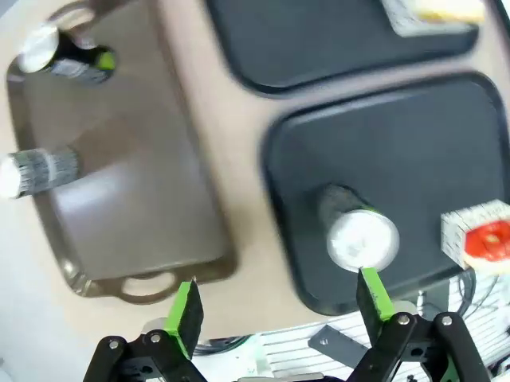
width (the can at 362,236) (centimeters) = 5.3
